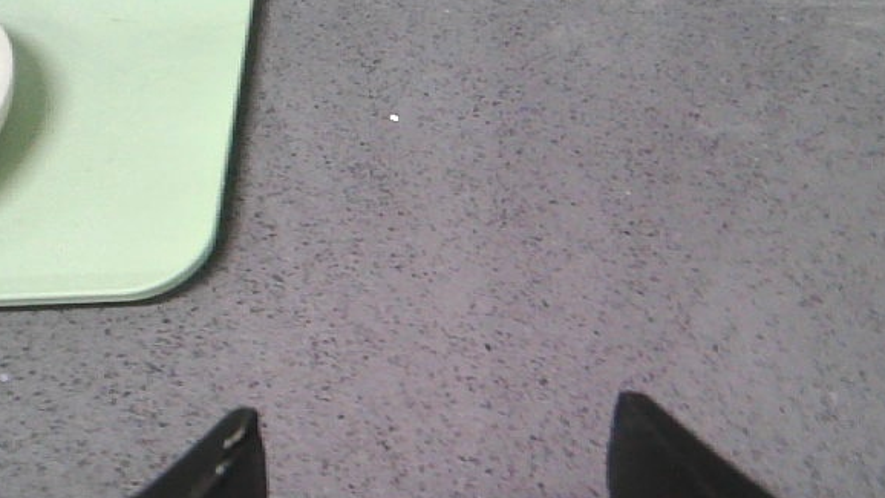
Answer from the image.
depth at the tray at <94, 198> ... 37 cm
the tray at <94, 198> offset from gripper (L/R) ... left 17 cm
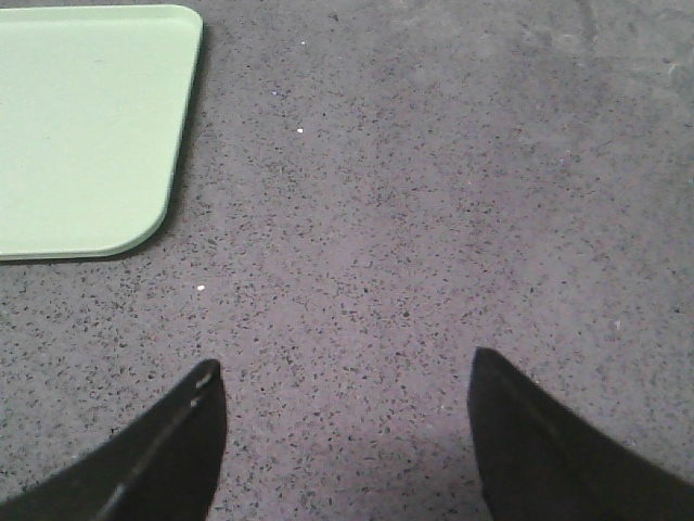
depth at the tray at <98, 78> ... 42 cm
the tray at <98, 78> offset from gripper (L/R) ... left 20 cm
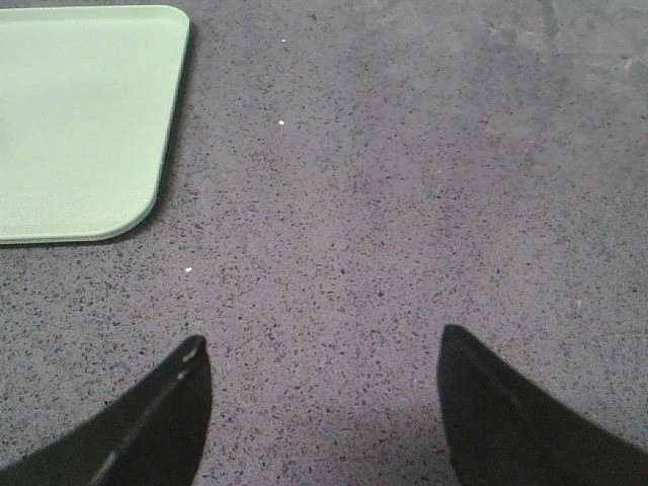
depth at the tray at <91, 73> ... 42 cm
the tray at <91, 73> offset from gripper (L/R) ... left 20 cm
